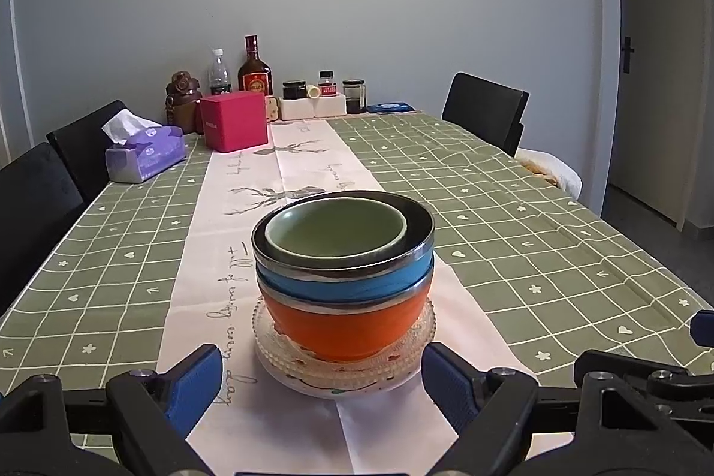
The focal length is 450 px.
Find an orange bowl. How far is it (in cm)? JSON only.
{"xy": [334, 336], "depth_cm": 28.8}
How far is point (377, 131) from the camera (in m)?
1.060
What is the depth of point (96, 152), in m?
0.860
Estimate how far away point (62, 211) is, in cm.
67.0
